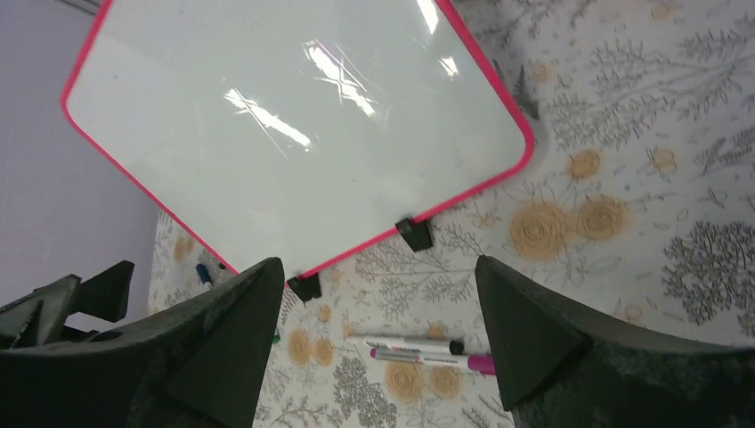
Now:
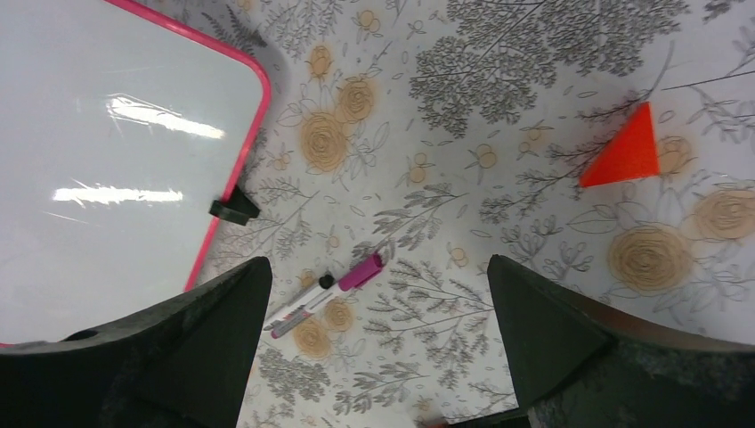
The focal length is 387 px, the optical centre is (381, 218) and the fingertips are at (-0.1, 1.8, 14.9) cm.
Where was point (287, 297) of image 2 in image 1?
[406, 332]
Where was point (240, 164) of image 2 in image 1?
[451, 203]
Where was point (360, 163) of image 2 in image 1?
[563, 273]
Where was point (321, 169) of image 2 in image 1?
[519, 253]
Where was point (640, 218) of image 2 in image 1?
out of view
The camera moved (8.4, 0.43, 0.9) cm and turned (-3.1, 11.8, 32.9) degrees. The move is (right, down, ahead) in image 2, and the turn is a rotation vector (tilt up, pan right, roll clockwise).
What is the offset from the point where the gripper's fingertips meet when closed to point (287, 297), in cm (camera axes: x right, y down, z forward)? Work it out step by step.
Match in image 1: (406, 332)
Lens distortion: small
Corrected for the turn = (406, 332) rotated by (3.1, -11.8, -32.9) degrees = (382, 301)
Shift in x = 382 - 287 = 95 px
Pixels from centre = 382 - 381 = 1 px
Depth = (focal length * move right - pixels from centre * move ahead) / shift = (387 * 8.4 - 1 * 0.9) / 95 = (3250.8 - 0.9) / 95 = 3249.9 / 95 = 34.2 cm
Right of the camera = (x - centre x) * depth / focal length = (287 - 381) * 34.2 / 387 = -8.3 cm
Down from the camera = (y - centre y) * depth / focal length = (297 - 218) * 34.2 / 387 = 7.0 cm
From the fingertips = (right, down, depth) - fingertips = (-8.3, 7.0, 34.2) - (-0.1, 1.8, 14.9) = (-8.2, 5.2, 19.3) cm
Is that point where the fingertips would close? no
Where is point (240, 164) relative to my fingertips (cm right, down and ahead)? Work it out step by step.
Match in image 1: (451, 203)
Lens distortion: small
Corrected for the turn = (451, 203) rotated by (3.1, -11.8, -32.9) degrees = (350, 170)
Shift in x = 350 - 240 = 110 px
Pixels from centre = 350 - 381 = -31 px
Depth = (focal length * move right - pixels from centre * move ahead) / shift = (387 * 8.4 - (-31) * 0.9) / 110 = (3250.8 - (-27.9)) / 110 = 3278.7 / 110 = 29.8 cm
Right of the camera = (x - centre x) * depth / focal length = (240 - 381) * 29.8 / 387 = -10.9 cm
Down from the camera = (y - centre y) * depth / focal length = (164 - 218) * 29.8 / 387 = -4.2 cm
From the fingertips = (right, down, depth) - fingertips = (-10.9, -4.2, 29.8) - (-0.1, 1.8, 14.9) = (-10.8, -6.0, 14.9) cm
Is that point where the fingertips would close? no
